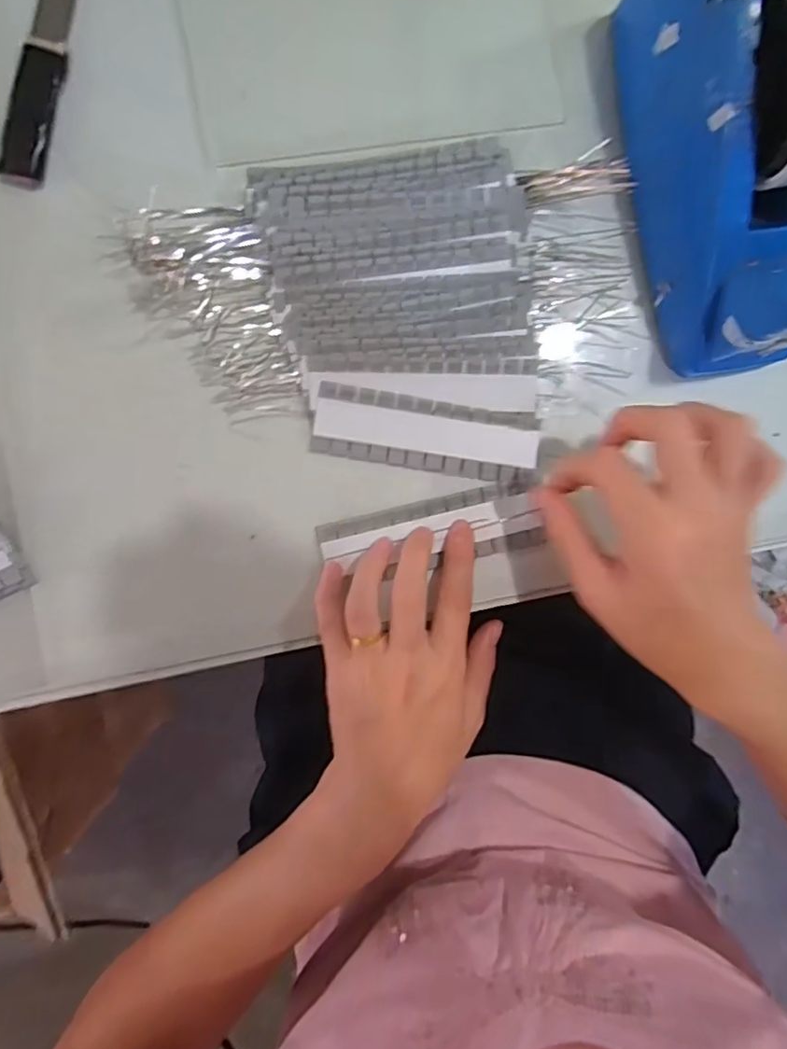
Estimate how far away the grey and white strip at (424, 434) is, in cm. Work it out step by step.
Edge pixels: (308, 409), (539, 446)
Actual size ≈ 13.2 cm
Apparent size = √((539 - 308)² + (446 - 409)²) = 234 px
Focal length ≈ 610 px
Distance from the camera = focal length · actual size / apparent size = 610 · 13.2 / 234 = 34.4 cm
